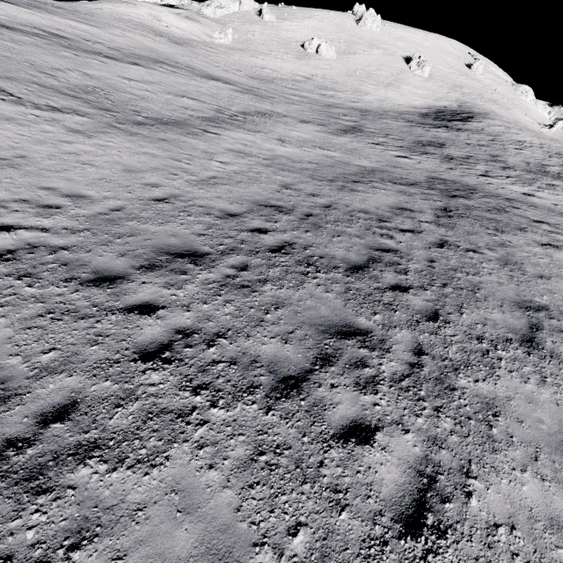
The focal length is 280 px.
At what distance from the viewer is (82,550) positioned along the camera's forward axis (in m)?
2.66

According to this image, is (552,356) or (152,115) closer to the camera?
(552,356)

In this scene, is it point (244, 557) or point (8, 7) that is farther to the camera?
point (8, 7)

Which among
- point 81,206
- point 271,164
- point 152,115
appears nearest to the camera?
point 81,206

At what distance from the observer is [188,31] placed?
164 feet

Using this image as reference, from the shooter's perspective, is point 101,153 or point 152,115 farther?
point 152,115

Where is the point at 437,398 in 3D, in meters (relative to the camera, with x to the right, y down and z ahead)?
(2.61, 1.95, 4.71)

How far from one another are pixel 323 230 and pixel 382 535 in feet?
24.1

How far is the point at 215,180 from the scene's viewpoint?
10656 mm

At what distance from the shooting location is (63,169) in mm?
8742

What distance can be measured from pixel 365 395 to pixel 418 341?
194cm

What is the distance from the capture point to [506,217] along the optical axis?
13039 mm

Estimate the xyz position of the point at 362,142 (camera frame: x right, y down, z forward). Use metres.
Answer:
(6.17, -10.51, 21.36)

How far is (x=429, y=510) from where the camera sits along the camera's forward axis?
342 cm

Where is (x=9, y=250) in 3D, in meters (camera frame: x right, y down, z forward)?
(-5.55, -0.64, 5.73)

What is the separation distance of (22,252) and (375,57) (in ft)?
278

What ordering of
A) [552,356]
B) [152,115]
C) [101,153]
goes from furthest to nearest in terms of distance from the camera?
[152,115] → [101,153] → [552,356]

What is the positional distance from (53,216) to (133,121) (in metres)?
9.22

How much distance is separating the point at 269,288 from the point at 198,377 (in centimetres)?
257

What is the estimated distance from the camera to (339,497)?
132 inches

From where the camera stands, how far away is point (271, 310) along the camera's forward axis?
5.66 meters

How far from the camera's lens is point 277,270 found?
680cm

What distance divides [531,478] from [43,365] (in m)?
7.05
